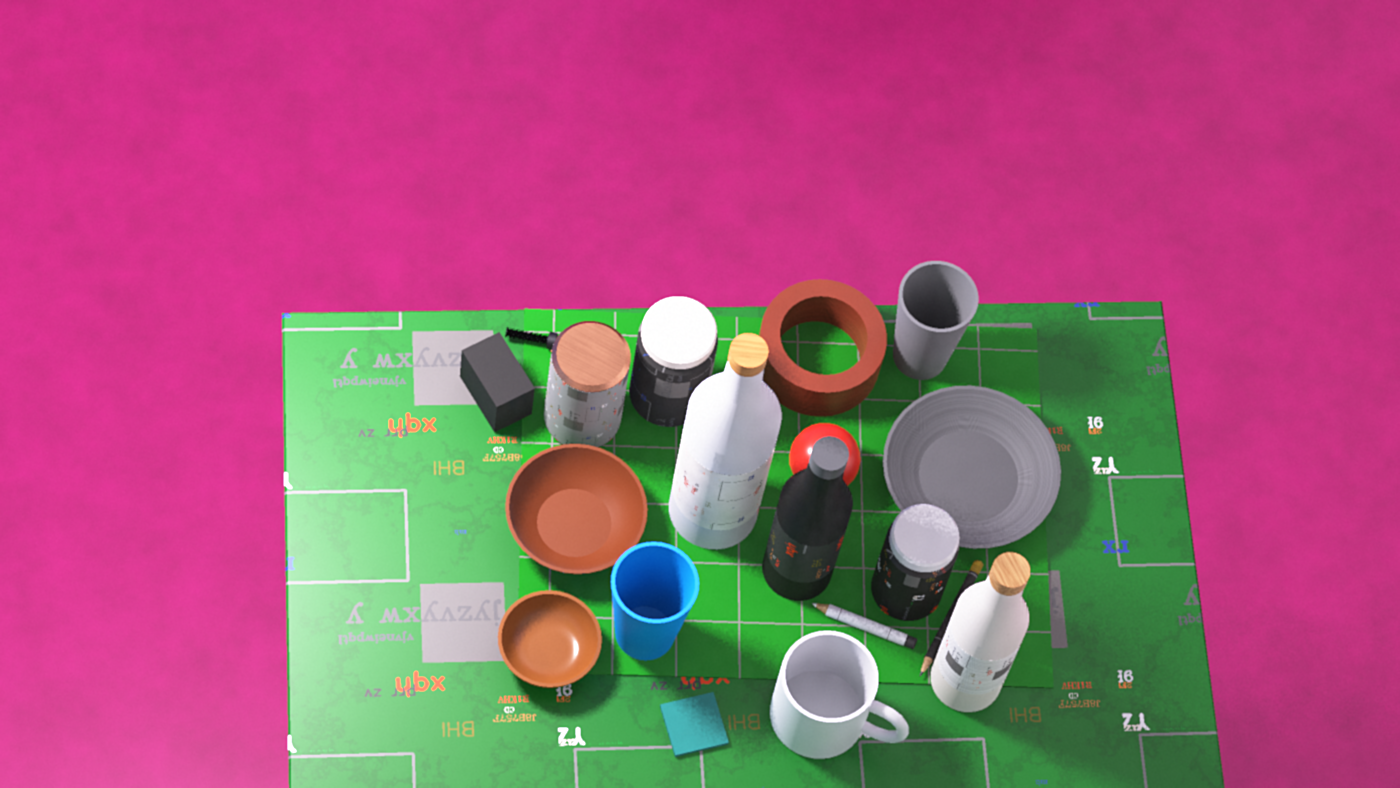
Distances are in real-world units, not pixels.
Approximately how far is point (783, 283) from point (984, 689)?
1288mm

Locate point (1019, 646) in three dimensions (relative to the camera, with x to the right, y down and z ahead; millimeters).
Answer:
(260, 205, 3043)

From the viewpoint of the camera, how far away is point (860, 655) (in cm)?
306.8

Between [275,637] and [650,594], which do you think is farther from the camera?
[275,637]

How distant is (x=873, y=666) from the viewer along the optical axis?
305.1cm

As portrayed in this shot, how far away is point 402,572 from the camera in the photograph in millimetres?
3143

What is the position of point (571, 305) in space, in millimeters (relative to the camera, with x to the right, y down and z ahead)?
(-147, -101, 4276)

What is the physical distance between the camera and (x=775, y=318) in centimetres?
322.4

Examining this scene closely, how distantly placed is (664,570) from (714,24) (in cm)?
149.2

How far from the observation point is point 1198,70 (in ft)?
14.73

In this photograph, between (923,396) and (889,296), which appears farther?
(889,296)

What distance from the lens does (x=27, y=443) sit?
4140 mm

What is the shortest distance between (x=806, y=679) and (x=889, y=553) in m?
0.14

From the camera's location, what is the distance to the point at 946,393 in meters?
3.23

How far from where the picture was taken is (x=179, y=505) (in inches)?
162.35

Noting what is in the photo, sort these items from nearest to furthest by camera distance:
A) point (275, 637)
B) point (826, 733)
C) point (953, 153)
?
point (826, 733) → point (275, 637) → point (953, 153)

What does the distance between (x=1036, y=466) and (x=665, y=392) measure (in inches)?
13.05
